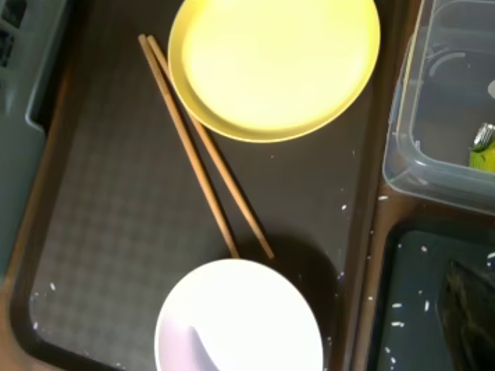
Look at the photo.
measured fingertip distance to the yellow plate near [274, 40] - 342 mm
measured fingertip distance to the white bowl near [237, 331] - 279 mm
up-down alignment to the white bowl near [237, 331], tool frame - down by 213 mm
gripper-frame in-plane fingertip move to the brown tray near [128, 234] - left by 75 mm, down by 183 mm
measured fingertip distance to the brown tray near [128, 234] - 326 mm
